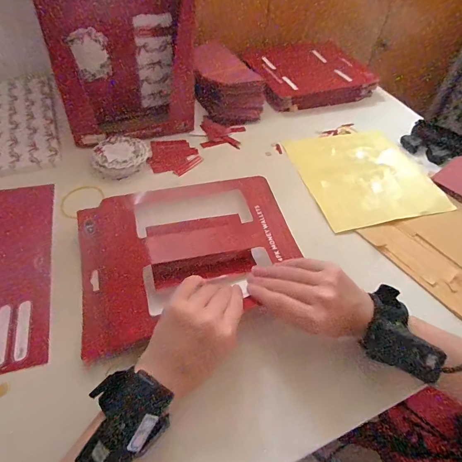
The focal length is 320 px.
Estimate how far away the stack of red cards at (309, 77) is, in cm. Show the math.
Opposite edges: (240, 56), (377, 84)
Physical size ~ 31.7 cm
Size in the image = sqrt((377 - 240)**2 + (84 - 56)**2) = 140 px
Distance = focal length * physical size / size in the image = 320 * 31.7 / 140 = 72.5 cm
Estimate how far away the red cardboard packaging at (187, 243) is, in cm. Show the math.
Opposite edges: (80, 356), (300, 250)
Physical size ~ 29.9 cm
Size in the image = sqrt((300 - 80)**2 + (356 - 250)**2) = 244 px
Distance = focal length * physical size / size in the image = 320 * 29.9 / 244 = 39.2 cm
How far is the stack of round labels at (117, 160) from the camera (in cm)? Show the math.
Opposite edges: (91, 156), (150, 156)
Physical size ~ 9.1 cm
Size in the image = 150 - 91 = 59 px
Distance = focal length * physical size / size in the image = 320 * 9.1 / 59 = 49.4 cm
